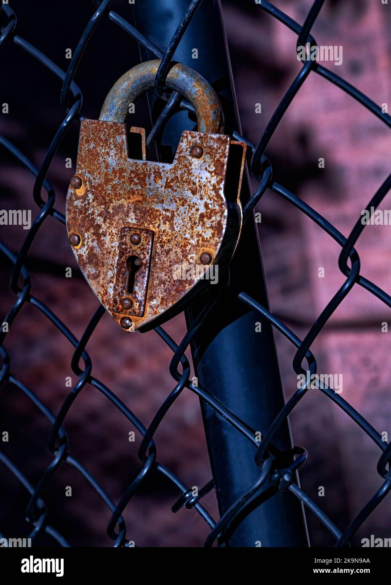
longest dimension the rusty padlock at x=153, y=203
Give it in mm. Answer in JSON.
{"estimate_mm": 146}
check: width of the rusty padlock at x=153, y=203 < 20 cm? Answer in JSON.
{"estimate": true}
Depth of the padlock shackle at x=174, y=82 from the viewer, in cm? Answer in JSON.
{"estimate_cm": 41.2}
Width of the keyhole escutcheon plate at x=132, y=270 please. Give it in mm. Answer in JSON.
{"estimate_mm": 18}
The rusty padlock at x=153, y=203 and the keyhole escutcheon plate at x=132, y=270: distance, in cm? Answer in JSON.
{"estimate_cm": 4.0}
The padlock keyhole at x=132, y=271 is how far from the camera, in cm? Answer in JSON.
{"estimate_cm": 43.2}
